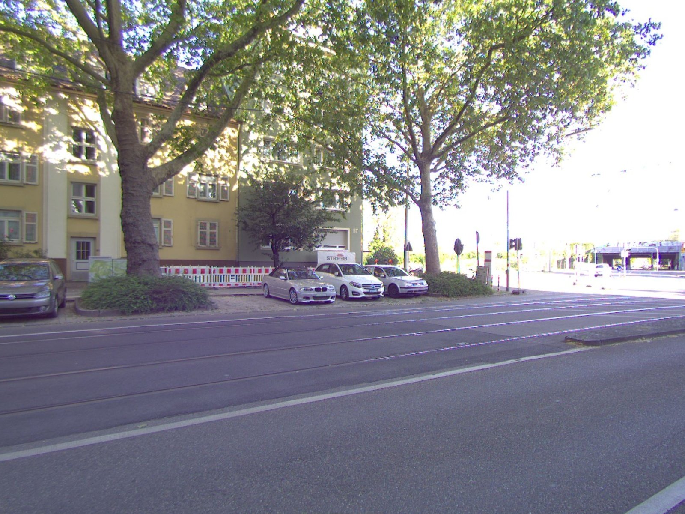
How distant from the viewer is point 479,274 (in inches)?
857

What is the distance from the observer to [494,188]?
1033 inches

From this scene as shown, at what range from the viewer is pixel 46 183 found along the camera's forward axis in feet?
73.2

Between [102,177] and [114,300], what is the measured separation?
14211 millimetres

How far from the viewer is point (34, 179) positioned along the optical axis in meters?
22.1

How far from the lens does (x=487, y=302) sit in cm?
1443

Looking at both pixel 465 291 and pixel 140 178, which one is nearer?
pixel 140 178

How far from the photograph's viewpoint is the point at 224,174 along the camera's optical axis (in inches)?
1086

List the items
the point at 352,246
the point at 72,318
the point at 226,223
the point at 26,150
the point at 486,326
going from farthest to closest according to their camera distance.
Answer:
the point at 352,246, the point at 226,223, the point at 26,150, the point at 72,318, the point at 486,326

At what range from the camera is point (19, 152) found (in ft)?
71.6

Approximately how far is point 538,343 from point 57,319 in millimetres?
11645

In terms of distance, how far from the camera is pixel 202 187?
27.3 metres

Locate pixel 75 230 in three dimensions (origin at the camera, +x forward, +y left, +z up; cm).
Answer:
(2299, 1455, 138)

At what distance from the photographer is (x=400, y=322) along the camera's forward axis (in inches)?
388

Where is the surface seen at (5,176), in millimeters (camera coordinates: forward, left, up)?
(21643, 17289, 3983)

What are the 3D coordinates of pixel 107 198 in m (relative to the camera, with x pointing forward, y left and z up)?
(23.81, 13.25, 3.18)

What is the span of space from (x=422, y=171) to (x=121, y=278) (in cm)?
1359

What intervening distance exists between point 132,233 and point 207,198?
13435 mm

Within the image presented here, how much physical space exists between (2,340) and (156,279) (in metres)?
6.35

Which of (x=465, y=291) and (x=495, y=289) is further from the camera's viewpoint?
(x=495, y=289)

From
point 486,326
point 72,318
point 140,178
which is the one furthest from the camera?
point 140,178

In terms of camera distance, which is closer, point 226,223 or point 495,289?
point 495,289

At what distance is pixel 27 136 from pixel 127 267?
13.7 m
